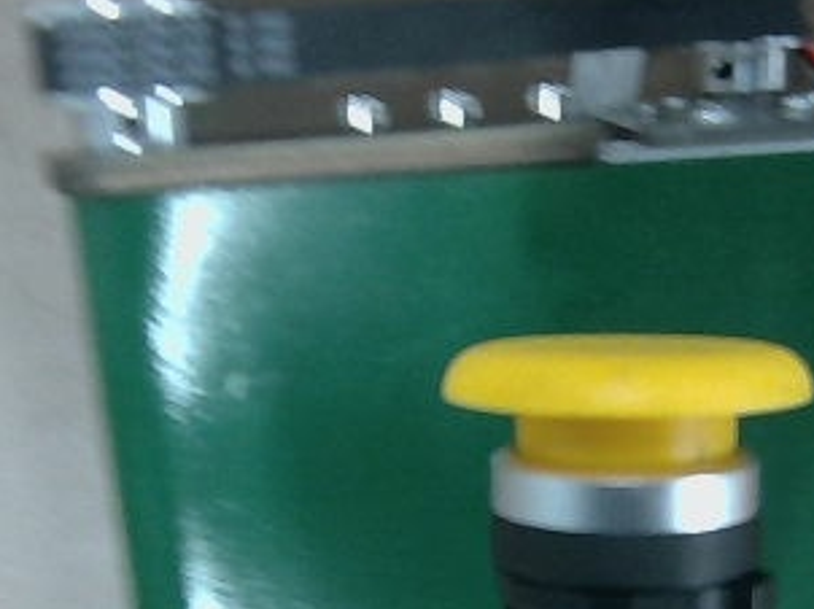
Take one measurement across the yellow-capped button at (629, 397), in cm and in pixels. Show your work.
Physical size ≈ 1.5 cm
Opposite edges: (629, 335), (629, 472)
Size in pixels = 472 − 335 = 137 px
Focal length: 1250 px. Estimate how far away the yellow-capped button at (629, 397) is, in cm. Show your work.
Distance = focal length × physical size / size in pixels = 1250 × 1.5 / 137 = 13.7 cm
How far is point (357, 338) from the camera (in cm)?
18.9
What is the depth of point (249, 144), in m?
0.181
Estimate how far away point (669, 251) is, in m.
0.190
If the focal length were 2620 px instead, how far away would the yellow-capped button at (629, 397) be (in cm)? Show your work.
Distance = focal length × physical size / size in pixels = 2620 × 1.5 / 137 = 28.7 cm
